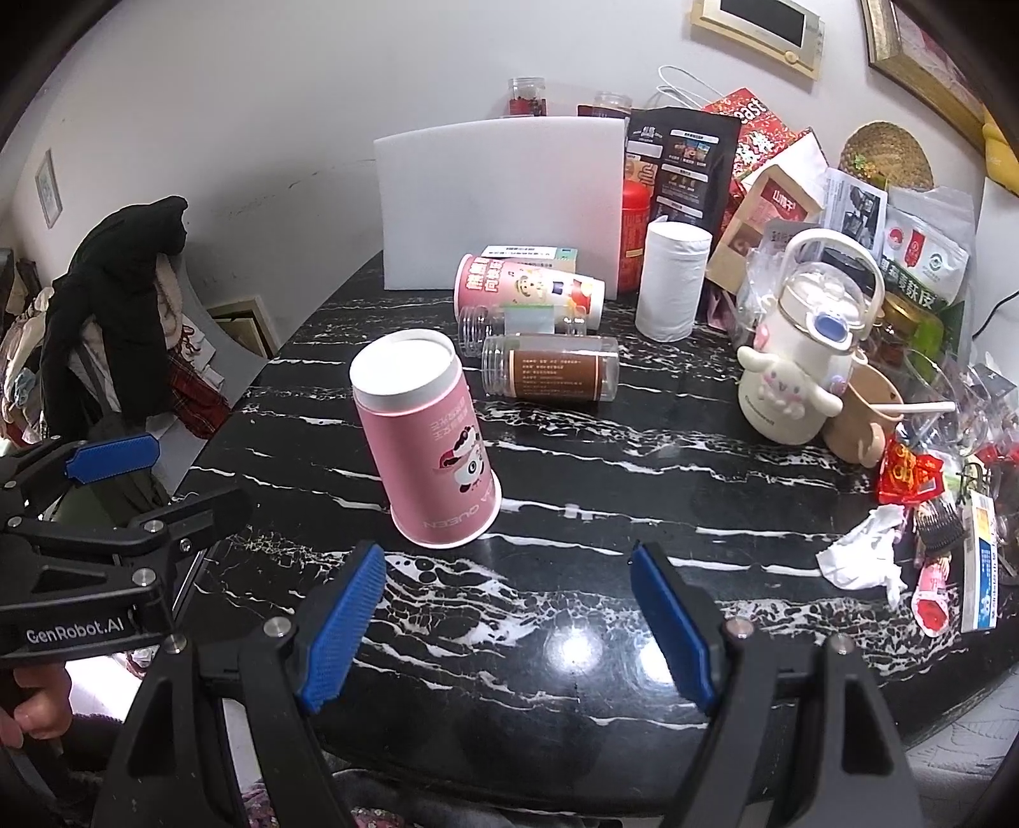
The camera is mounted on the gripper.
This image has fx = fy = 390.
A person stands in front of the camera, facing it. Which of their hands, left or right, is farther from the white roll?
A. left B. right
B
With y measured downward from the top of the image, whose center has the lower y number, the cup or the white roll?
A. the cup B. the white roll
B
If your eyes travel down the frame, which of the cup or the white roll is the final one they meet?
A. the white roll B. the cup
B
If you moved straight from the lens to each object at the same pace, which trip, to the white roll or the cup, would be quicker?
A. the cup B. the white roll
A
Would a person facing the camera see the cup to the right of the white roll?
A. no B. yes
B
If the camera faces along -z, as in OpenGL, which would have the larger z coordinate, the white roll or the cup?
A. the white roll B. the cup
B
